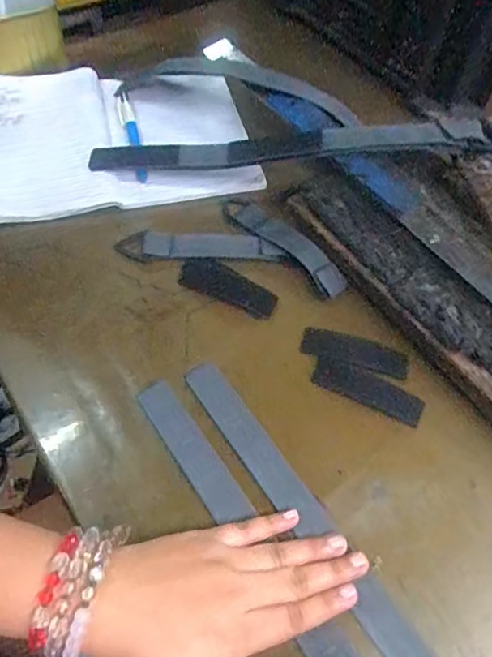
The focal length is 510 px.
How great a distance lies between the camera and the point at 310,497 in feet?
1.181

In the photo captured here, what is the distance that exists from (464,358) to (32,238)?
389 millimetres

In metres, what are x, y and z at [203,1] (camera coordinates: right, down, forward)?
(-0.061, -0.477, 0.723)

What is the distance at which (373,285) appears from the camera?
42.4 cm

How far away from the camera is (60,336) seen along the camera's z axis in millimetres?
429

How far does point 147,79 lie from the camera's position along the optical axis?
22.34 inches

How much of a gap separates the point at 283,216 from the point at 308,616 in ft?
1.038

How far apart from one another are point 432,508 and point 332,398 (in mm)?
102

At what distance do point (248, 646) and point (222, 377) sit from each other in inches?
7.07

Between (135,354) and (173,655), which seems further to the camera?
(135,354)

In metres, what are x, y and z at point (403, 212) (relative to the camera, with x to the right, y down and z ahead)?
(0.134, -0.099, 0.430)

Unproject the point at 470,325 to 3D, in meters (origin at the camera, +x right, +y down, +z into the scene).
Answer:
(0.169, -0.002, 0.384)

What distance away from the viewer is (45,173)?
19.87 inches

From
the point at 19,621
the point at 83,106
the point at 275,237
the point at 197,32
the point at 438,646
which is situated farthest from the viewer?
the point at 197,32

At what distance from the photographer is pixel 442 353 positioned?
38.9 cm

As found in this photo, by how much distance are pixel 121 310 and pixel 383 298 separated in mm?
220

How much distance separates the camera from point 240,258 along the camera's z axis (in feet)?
1.532

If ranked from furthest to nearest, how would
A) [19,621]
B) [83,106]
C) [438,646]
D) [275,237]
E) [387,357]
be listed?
[83,106]
[275,237]
[387,357]
[438,646]
[19,621]

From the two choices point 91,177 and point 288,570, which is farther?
point 91,177

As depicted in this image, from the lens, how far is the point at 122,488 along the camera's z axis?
0.355m

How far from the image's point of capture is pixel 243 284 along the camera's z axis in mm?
456

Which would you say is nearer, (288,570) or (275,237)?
(288,570)

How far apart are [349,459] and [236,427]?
8.6cm
